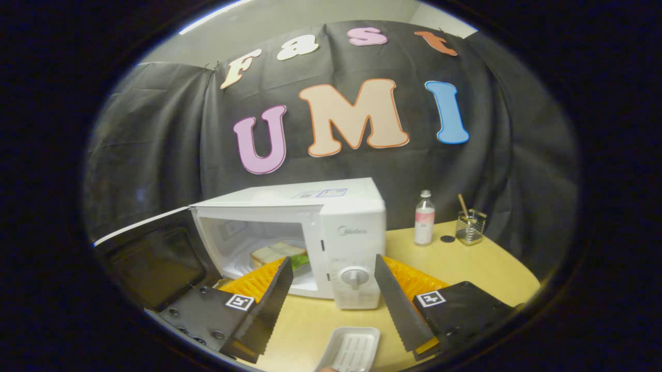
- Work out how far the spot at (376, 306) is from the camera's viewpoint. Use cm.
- That's 21.7 cm.
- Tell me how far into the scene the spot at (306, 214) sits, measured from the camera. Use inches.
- 8.7 in.
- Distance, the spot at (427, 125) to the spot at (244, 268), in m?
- Roughly 0.745 m.
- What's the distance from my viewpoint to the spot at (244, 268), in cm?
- That's 32.4 cm.
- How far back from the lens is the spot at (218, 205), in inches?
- Close to 10.3 in.
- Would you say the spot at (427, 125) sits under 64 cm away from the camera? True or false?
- true
